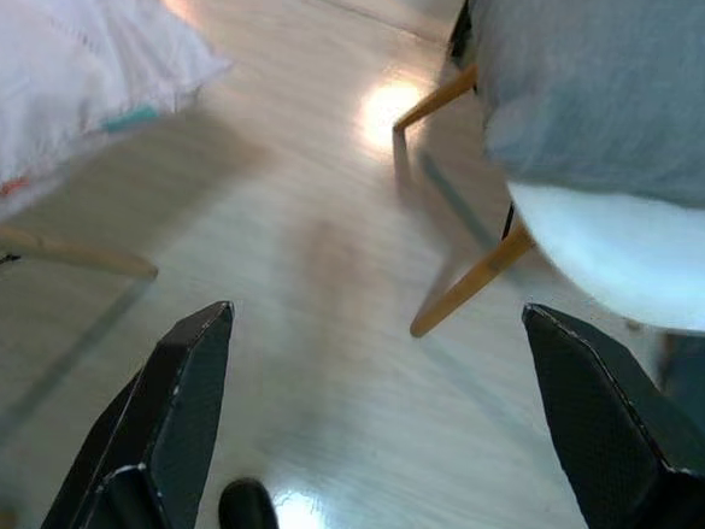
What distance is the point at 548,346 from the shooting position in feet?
0.333

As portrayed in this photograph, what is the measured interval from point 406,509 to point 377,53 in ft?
2.319

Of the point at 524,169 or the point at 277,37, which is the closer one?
the point at 524,169

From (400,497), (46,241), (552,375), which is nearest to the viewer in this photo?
(552,375)

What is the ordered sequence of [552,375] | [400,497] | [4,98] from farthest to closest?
[400,497] > [4,98] > [552,375]

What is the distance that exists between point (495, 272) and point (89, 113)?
397 millimetres

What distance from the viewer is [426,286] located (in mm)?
716

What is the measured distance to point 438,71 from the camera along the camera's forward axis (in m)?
0.819

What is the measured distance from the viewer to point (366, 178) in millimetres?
748

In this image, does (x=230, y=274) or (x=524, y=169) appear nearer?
(x=524, y=169)

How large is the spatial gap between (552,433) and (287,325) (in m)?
0.602

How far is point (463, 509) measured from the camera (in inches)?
25.82

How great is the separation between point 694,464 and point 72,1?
10.29 inches

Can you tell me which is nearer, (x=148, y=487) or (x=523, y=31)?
(x=148, y=487)

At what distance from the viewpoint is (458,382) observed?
0.691 meters

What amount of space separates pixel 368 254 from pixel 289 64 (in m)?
0.355

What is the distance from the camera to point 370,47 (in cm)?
82.9

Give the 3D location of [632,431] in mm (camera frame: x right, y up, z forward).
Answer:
(41, -24, 72)

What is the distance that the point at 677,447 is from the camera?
2.69 inches

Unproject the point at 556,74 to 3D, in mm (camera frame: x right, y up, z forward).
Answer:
(117, 110, 280)

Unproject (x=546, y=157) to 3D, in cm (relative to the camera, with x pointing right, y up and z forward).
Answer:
(11.8, 6.5, 29.8)

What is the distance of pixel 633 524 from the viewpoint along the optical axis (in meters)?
0.073

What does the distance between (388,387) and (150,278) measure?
368mm
